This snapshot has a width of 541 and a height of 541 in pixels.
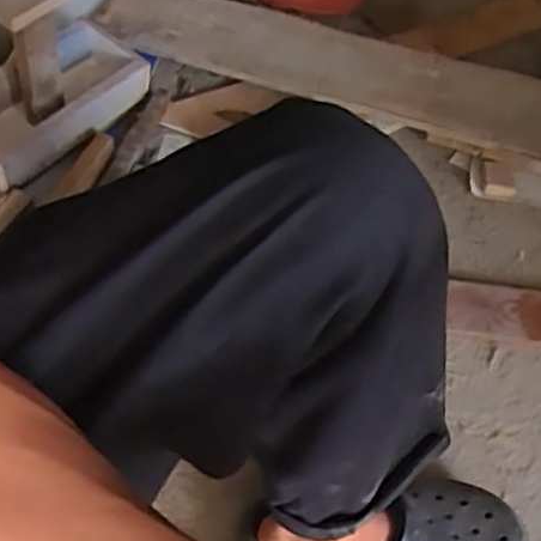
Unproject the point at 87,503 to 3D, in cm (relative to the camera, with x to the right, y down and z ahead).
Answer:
(-7.2, 9.2, 28.9)

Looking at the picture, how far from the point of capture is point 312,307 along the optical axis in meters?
0.34

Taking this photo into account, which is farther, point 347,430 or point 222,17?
point 222,17

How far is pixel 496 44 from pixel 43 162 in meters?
0.82

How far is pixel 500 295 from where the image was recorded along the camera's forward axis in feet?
3.07

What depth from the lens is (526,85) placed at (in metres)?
1.05

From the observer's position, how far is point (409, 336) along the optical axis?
0.42m

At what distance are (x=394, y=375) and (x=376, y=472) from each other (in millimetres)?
148

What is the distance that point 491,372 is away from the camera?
0.88 m

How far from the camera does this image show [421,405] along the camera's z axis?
54.5cm

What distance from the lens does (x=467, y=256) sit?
999 millimetres

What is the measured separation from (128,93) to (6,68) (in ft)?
0.56

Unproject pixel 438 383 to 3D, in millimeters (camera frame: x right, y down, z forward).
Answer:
(119, 80, 529)

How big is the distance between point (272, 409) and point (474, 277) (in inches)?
24.21

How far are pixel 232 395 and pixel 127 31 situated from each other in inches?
34.57

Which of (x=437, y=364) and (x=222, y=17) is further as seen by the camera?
(x=222, y=17)

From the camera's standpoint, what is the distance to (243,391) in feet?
1.28

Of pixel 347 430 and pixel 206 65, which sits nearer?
pixel 347 430

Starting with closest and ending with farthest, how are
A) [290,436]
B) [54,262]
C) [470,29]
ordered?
1. [54,262]
2. [290,436]
3. [470,29]

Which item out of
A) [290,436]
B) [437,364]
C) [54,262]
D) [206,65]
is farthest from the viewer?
[206,65]

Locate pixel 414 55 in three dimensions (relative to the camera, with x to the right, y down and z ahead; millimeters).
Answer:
(213, -318, 1075)

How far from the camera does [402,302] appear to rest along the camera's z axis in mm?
370

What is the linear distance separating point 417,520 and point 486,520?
82 mm
